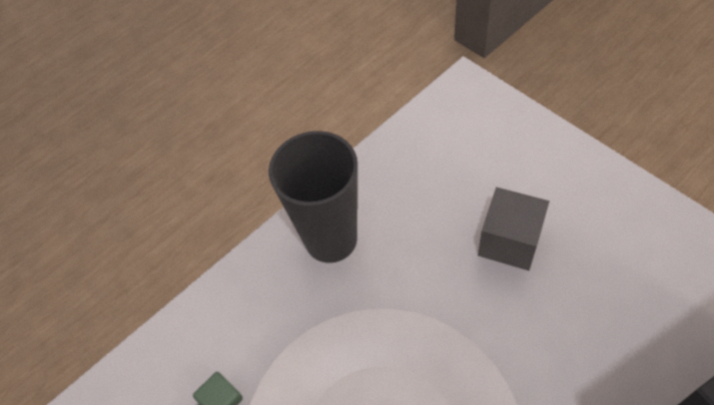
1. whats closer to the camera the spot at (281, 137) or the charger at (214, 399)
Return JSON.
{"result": "charger at (214, 399)"}
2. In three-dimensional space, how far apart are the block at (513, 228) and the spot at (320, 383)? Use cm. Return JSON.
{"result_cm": 19.5}
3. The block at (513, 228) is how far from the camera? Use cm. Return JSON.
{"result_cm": 52.9}
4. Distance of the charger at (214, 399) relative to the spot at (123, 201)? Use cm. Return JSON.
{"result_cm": 123.3}
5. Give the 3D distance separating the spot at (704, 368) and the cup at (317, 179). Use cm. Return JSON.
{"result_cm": 32.9}
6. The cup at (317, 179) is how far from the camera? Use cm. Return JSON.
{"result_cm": 55.3}
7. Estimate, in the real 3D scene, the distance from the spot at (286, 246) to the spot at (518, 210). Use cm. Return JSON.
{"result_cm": 20.2}
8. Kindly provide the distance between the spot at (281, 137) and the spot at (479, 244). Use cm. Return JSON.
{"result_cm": 117.8}
